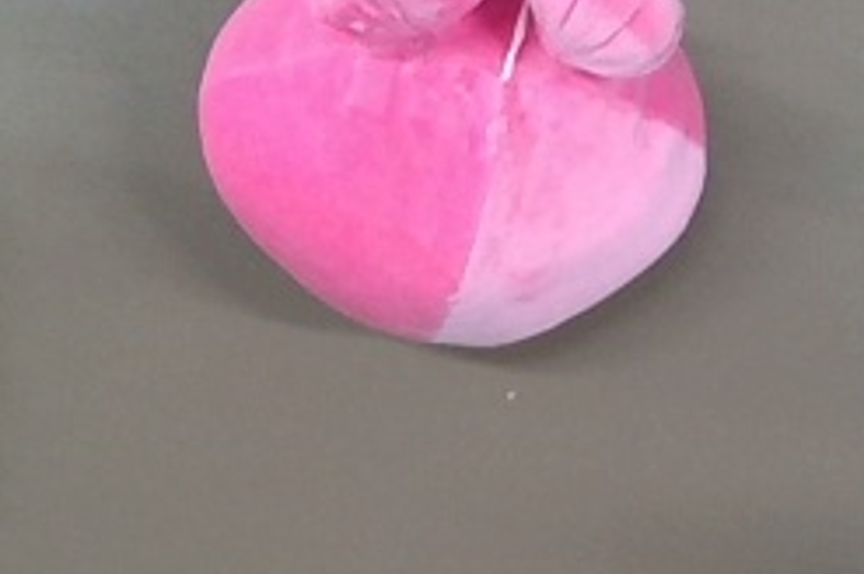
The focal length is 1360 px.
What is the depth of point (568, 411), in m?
0.595
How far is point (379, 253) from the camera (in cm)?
47.1
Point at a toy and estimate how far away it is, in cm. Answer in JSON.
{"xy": [452, 117], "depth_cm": 44.0}
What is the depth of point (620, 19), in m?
0.401
